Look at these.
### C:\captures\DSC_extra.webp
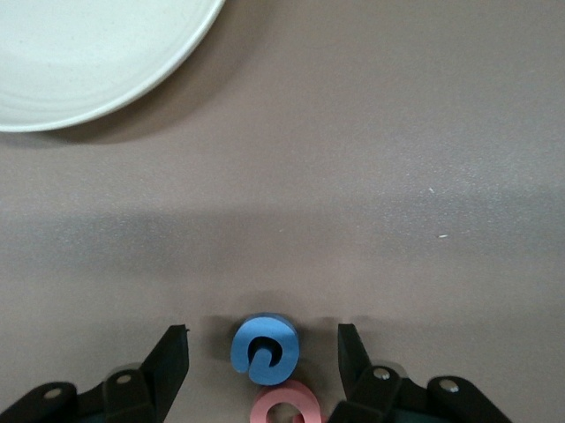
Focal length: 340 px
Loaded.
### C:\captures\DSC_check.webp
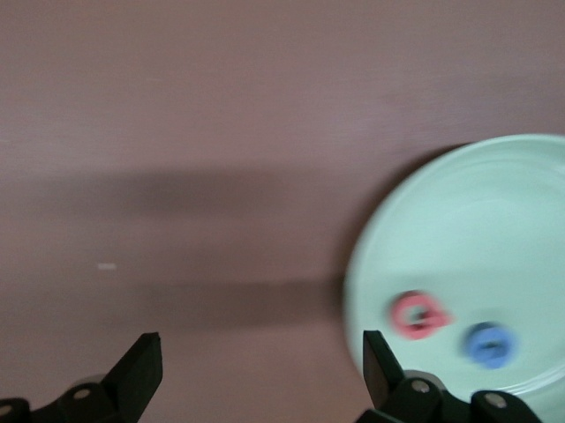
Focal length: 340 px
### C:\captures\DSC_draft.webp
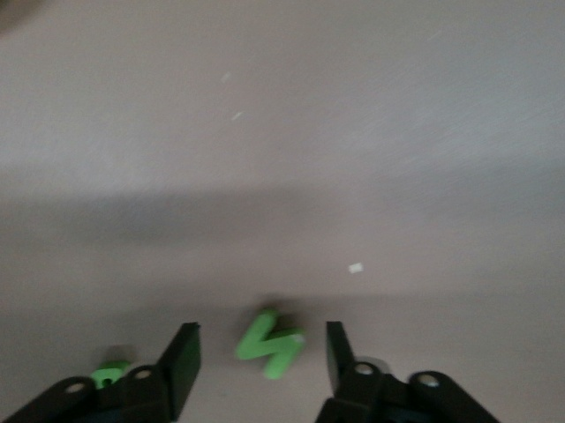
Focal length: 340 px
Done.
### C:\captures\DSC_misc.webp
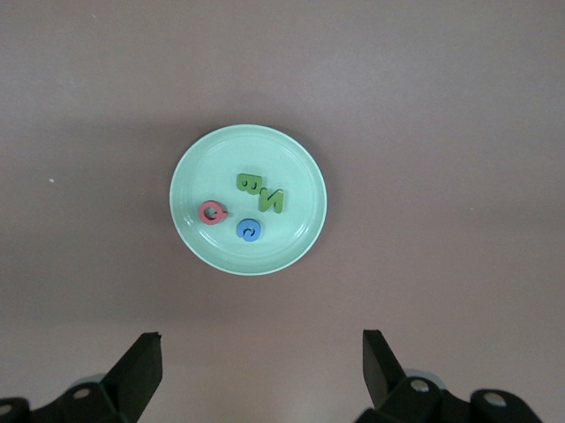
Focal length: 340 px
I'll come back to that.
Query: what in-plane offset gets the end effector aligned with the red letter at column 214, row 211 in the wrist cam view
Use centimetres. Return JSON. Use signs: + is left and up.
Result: {"left_cm": 8.1, "up_cm": 2.7}
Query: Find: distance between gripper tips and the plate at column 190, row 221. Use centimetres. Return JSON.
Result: {"result_cm": 31.3}
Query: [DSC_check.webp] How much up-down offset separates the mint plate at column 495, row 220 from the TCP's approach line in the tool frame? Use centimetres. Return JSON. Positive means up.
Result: {"up_cm": 4.8}
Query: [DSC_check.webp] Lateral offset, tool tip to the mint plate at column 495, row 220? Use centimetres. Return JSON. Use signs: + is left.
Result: {"left_cm": -14.9}
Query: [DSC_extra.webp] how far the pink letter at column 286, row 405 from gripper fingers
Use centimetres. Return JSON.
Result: {"result_cm": 3.5}
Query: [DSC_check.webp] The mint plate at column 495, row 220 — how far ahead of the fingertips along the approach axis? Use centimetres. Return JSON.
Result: {"result_cm": 6.2}
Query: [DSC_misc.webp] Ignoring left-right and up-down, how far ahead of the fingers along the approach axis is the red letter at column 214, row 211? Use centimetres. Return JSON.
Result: {"result_cm": 30.0}
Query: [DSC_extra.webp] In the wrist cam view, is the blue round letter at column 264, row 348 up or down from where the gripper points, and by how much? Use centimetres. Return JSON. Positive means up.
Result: {"up_cm": -0.3}
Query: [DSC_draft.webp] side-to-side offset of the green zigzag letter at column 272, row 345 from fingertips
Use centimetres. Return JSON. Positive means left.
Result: {"left_cm": -0.4}
